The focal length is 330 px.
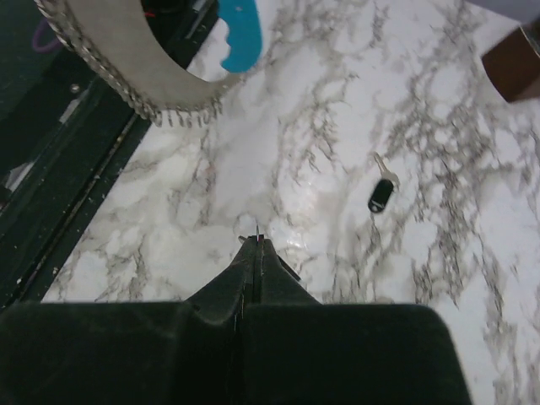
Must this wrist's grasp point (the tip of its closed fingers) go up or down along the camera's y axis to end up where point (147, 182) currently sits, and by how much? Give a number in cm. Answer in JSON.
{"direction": "up", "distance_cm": 4.5}

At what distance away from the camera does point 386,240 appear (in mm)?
394

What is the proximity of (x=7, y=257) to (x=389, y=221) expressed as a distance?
425 mm

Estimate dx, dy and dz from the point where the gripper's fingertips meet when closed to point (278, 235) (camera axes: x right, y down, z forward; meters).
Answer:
(0.013, 0.016, 0.232)

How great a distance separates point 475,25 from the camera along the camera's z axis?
1.785 feet

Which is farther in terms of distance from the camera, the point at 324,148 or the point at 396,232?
the point at 324,148

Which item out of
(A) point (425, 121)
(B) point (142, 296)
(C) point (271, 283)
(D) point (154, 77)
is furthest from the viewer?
(A) point (425, 121)

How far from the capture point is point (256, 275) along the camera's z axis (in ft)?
0.335

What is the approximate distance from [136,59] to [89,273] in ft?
0.779

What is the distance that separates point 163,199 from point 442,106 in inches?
16.03

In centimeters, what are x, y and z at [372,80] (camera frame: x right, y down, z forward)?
(14.5, -17.9, 47.7)

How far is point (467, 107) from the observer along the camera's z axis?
1.577ft

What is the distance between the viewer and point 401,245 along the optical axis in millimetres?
394

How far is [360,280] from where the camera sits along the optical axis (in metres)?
0.374

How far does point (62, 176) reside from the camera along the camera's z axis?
1.236 feet

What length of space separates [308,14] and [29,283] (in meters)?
0.513

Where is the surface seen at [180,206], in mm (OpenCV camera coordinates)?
(-105, 2, 379)

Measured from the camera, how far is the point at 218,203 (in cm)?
38.6

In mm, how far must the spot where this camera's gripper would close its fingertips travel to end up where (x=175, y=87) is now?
152

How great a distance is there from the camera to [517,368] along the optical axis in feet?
1.183

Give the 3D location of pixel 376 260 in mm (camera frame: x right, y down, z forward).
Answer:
(121, 65, 384)

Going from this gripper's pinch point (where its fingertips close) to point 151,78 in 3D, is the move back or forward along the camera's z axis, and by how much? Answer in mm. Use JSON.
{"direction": "forward", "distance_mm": 72}

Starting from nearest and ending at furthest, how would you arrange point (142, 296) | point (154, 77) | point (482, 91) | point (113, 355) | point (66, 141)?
1. point (113, 355)
2. point (154, 77)
3. point (142, 296)
4. point (66, 141)
5. point (482, 91)

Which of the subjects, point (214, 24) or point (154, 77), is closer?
point (154, 77)

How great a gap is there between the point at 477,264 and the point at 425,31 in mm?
372

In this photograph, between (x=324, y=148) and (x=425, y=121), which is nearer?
(x=324, y=148)

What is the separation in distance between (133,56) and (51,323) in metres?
0.212
